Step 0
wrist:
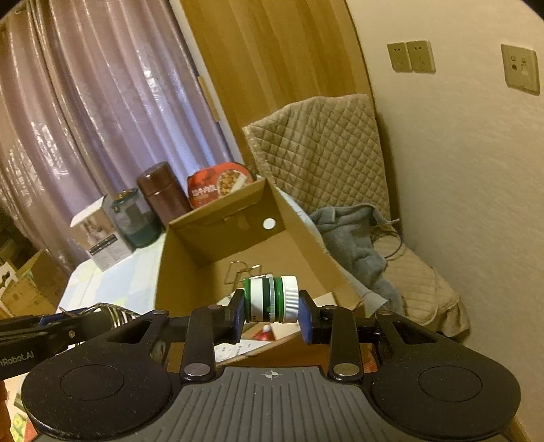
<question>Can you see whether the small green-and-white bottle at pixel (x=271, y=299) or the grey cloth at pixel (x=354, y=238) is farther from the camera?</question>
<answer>the grey cloth</answer>
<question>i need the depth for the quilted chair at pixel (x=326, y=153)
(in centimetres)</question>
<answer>75.5 centimetres</answer>
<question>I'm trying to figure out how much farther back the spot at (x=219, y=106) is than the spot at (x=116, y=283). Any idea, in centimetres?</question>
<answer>11.7 centimetres</answer>
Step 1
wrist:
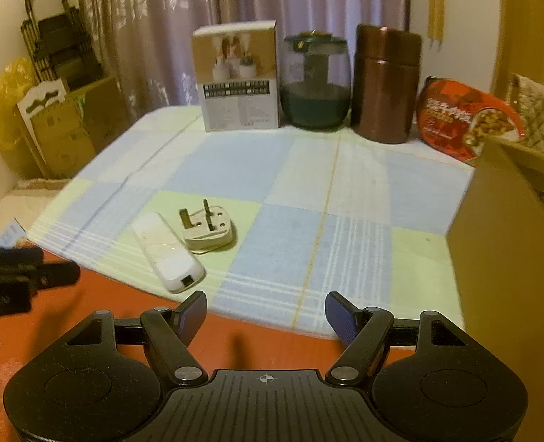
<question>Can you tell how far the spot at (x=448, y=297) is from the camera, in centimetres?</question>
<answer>20.4 centimetres</answer>
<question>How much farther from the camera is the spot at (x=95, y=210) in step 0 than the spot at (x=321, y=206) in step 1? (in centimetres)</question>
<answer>31.1 centimetres</answer>
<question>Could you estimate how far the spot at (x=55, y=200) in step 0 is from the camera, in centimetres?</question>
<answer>134.2 centimetres</answer>
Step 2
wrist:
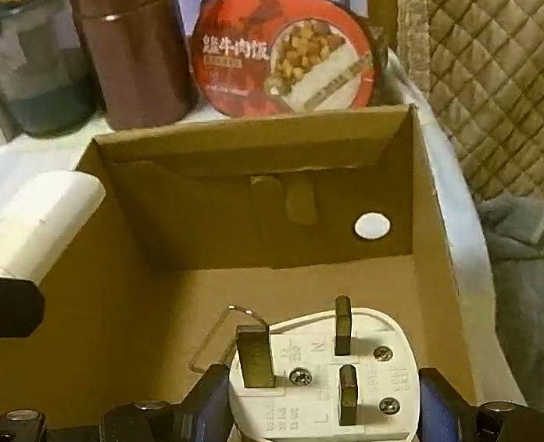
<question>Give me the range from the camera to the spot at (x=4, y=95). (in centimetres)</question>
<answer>62.5 centimetres</answer>
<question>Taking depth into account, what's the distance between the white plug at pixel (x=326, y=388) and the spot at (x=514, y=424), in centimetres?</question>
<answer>5.4 centimetres</answer>
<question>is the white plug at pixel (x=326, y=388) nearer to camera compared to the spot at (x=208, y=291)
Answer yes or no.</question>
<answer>yes</answer>
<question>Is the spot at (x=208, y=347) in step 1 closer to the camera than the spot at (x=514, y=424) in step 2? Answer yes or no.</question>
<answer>no</answer>
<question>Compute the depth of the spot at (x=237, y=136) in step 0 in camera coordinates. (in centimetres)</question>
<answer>73.1 centimetres</answer>
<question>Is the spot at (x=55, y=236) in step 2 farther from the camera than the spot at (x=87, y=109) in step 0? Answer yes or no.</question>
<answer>no</answer>
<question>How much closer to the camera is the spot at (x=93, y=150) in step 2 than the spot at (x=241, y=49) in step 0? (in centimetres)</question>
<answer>21.1 centimetres</answer>
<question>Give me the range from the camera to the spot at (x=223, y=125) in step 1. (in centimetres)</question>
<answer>45.1 centimetres</answer>
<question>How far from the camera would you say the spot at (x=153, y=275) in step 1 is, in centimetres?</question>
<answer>24.1 centimetres</answer>
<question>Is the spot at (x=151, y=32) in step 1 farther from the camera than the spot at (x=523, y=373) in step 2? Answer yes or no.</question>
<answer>yes</answer>
